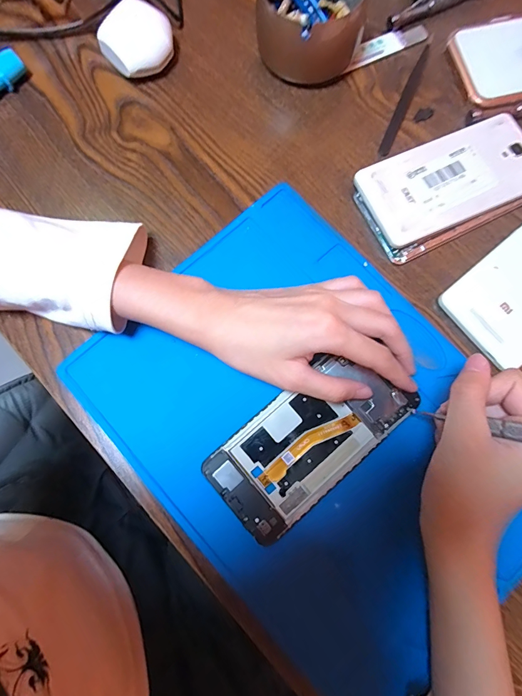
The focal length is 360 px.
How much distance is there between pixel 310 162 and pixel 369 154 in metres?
0.05

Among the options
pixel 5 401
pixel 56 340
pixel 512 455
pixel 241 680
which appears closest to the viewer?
pixel 512 455

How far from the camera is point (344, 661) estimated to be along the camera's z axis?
23.0 cm

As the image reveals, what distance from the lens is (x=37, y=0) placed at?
317 millimetres

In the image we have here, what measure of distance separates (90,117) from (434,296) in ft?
1.05

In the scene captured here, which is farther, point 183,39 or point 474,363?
point 183,39

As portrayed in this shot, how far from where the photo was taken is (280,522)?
0.24 metres

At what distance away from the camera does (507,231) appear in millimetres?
288

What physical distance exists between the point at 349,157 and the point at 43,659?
0.47 metres

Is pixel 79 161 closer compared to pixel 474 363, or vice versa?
pixel 474 363

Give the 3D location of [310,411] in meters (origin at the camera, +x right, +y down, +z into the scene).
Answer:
(0.035, 0.045, 0.257)

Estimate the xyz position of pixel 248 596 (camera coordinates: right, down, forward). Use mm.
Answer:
(-8, 164, 238)

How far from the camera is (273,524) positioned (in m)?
0.24

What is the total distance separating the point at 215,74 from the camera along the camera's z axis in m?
0.32

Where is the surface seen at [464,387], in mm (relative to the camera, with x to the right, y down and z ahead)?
(116, 22, 205)

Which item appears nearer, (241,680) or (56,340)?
(56,340)

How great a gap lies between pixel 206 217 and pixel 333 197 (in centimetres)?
10.4

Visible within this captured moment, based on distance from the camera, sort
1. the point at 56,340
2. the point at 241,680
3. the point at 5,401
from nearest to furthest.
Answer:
the point at 56,340, the point at 241,680, the point at 5,401

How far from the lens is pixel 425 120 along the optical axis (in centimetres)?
30.7

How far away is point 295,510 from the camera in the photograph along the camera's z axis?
0.804 ft

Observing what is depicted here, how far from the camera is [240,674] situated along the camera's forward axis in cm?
40.2

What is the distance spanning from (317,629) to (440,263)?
27.5 cm

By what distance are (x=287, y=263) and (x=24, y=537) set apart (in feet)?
1.21
